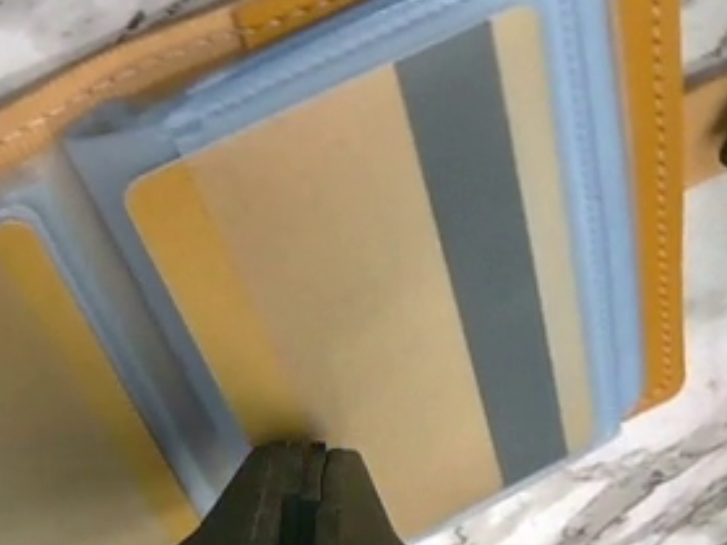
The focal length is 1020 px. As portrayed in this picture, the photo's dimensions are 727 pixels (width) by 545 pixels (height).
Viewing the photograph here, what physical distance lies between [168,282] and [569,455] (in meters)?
0.08

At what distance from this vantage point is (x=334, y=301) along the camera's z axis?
0.451 ft

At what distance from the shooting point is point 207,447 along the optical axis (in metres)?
0.14

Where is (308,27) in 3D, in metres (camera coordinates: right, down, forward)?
(-0.006, -0.029, 0.123)

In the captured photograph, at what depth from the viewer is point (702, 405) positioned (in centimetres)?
21.6

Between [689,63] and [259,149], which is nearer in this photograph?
[259,149]

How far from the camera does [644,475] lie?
0.724ft

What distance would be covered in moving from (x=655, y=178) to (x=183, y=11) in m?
0.08

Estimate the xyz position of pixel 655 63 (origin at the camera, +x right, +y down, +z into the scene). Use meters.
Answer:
(0.041, -0.029, 0.147)

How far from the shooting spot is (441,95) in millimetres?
128

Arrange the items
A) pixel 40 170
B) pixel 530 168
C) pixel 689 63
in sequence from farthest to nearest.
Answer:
pixel 689 63 > pixel 530 168 > pixel 40 170

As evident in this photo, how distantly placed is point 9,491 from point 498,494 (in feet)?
0.27

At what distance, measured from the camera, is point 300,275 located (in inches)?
5.25

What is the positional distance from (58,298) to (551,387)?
8.1 cm

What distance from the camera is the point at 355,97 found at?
12.4 cm

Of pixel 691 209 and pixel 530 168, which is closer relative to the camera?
pixel 530 168

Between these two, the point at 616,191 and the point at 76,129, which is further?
the point at 616,191

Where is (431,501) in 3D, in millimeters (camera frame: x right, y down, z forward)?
(11, 38, 168)

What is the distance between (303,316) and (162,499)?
34 millimetres

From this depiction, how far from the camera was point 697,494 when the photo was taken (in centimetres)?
23.5

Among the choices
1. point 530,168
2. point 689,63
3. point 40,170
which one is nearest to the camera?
point 40,170

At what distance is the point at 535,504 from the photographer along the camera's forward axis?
0.21 metres

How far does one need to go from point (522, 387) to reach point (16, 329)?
0.258ft
